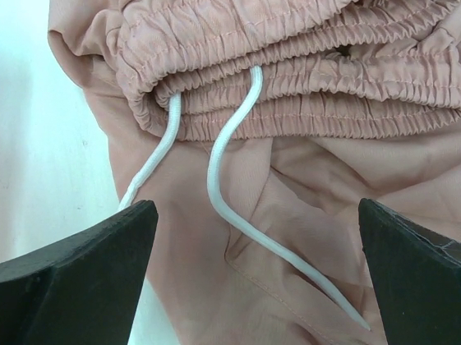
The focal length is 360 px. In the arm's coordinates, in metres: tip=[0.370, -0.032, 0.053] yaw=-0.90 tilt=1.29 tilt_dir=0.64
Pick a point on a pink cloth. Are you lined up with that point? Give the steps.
Pink cloth: at (459, 102)
Where the gripper would land, going straight down: (252, 211)
Offset right in the picture ≈ 0.091 m
Offset up in the picture ≈ 0.045 m
Picture right, in the arm's axes = (cos(yaw), sin(yaw)) = (cos(-0.90), sin(-0.90)) = (0.622, -0.783)
Picture up, in the arm's axes = (-sin(yaw), cos(yaw)) = (0.783, 0.622)
Move = offset right · picture right + offset up · picture up = 0.091 · (0.622, -0.783) + 0.045 · (0.783, 0.622) = (0.092, -0.043) m
Goal = tip + move = (0.370, -0.032) + (0.092, -0.043) = (0.462, -0.075) m
Distance to move = √(0.092² + (-0.043)²) = 0.102 m
Lined up (within 0.02 m)? 0.102 ≥ 0.02, so no
